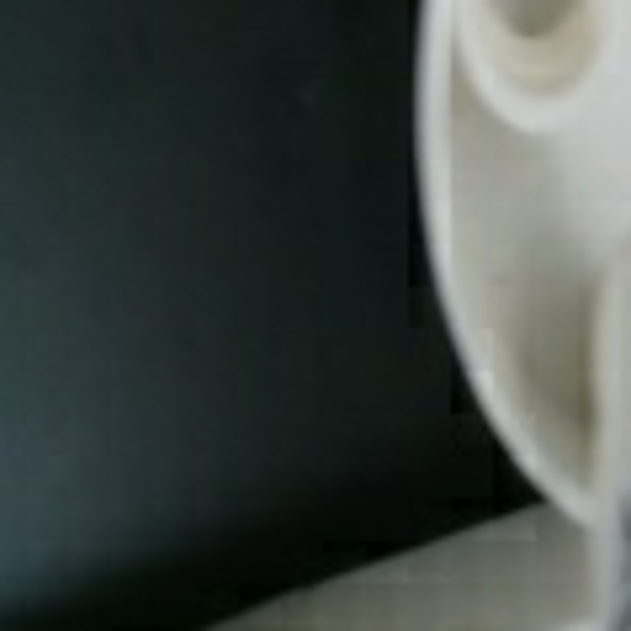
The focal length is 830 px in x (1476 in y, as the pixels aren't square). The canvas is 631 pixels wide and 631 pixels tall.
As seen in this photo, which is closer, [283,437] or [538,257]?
[538,257]

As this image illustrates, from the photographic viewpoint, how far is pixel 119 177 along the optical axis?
195 millimetres

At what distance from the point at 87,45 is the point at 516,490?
113 millimetres

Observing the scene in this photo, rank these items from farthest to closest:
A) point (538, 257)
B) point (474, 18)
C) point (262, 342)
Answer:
point (262, 342) → point (538, 257) → point (474, 18)

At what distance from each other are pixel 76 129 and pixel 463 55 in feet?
0.296

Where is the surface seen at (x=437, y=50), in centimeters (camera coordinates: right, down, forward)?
(2.2, -2.7, 15.2)

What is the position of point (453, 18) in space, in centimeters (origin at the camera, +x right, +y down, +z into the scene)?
(2.5, -3.0, 15.0)

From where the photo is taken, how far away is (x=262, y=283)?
196 millimetres

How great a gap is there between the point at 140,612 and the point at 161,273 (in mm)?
53

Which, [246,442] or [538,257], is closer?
[538,257]

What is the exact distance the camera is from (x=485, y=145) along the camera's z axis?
0.555ft

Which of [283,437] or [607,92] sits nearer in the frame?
[607,92]

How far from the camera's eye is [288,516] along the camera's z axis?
0.208 meters

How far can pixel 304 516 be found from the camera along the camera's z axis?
0.208 m

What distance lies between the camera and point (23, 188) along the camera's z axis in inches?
7.84

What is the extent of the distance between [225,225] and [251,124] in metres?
0.015

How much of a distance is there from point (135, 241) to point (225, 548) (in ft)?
0.159

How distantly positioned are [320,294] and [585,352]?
6.1 centimetres

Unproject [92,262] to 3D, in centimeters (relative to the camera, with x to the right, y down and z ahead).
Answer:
(-5.1, -0.7, 20.1)

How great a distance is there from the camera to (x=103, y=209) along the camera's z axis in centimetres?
19.8

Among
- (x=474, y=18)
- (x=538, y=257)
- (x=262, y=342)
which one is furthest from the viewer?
(x=262, y=342)

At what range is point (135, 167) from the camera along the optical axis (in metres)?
0.195

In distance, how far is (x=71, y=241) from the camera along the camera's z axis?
0.200 meters
